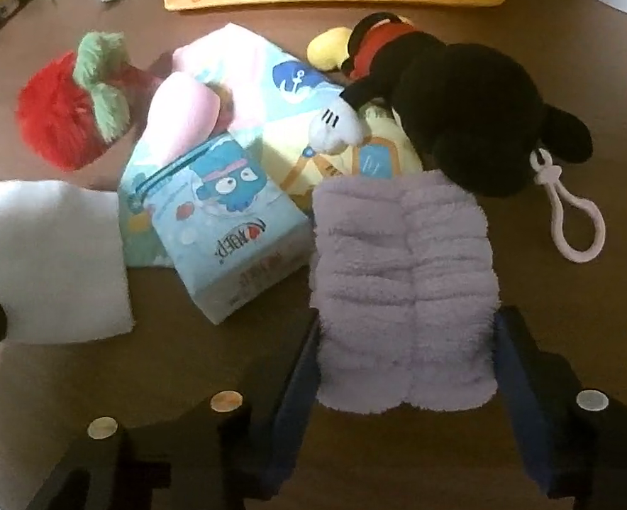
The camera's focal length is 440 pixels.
Input: Taking depth into account, what's the distance between the lilac fleece headband at (407, 280) and the tissue pack at (232, 238) (mm)? Don't use digits.
Output: Sixty-eight millimetres.
Input: How far away from the viewer does the tissue pack at (232, 238) sit (mm)? Don't use digits.
Output: One hundred sixty-two millimetres.
Input: How far back from the lens is the point at (112, 109) (mm)? Don't use digits.
Output: Two hundred twenty-nine millimetres.
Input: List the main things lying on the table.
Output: Mouse plush, fleece band, tissue pack, red fluffy item, white cloth, pastel printed item
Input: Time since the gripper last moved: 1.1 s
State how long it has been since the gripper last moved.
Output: 1.1 s
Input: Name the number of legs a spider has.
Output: Eight
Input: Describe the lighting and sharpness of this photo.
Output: The lighting is dim and uneven, and the image is slightly soft.
Input: Given the black mouse plush at (472, 124) and the lilac fleece headband at (407, 280), return the one closer to the camera.
Output: The lilac fleece headband.
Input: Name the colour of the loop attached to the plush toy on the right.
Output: Pale pink or white
